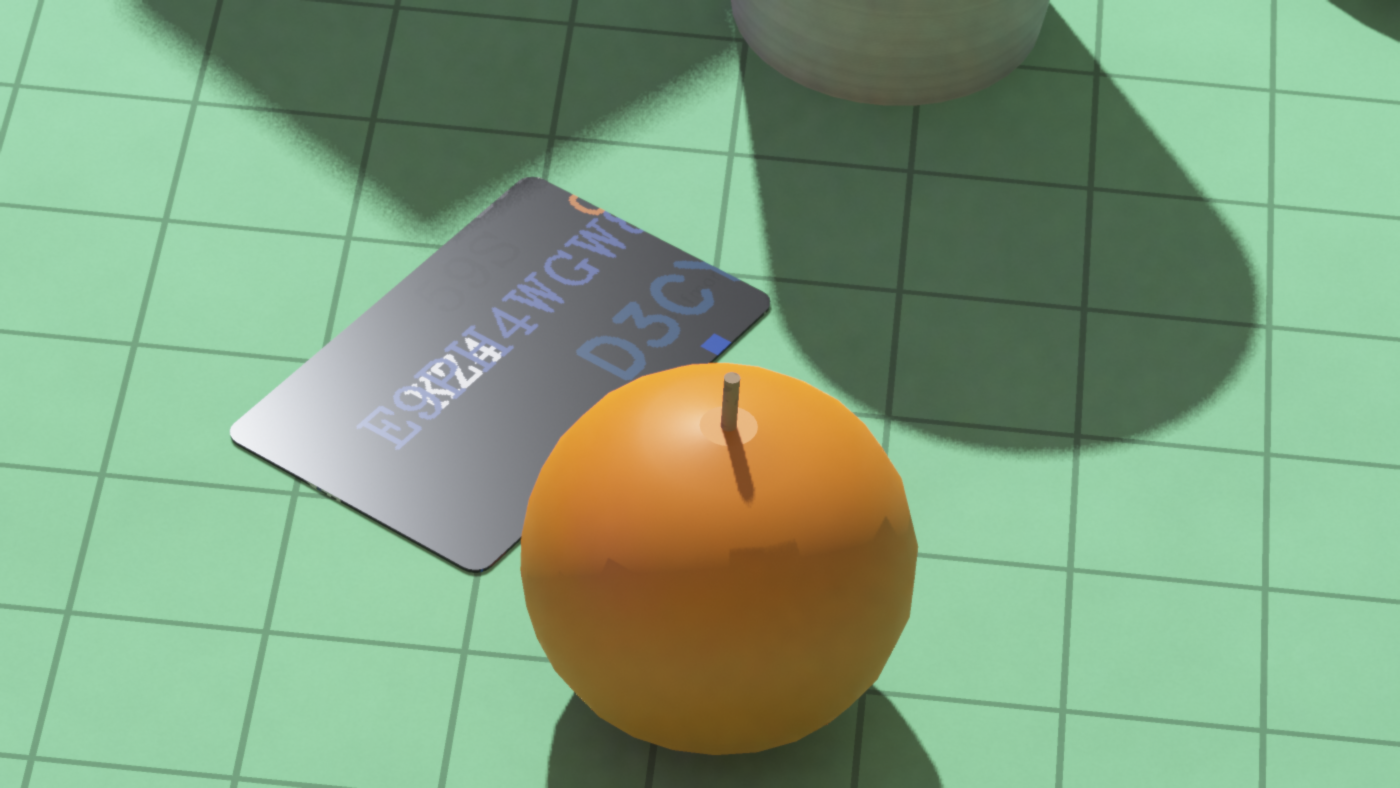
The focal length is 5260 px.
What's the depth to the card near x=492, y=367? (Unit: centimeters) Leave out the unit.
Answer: 90
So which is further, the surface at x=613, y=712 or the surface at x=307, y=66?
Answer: surface at x=307, y=66
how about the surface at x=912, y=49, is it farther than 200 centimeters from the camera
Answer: No.
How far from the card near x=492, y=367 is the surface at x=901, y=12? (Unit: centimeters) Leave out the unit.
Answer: 10
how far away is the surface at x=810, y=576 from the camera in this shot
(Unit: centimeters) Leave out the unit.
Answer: 80
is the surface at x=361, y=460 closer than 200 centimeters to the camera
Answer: Yes.
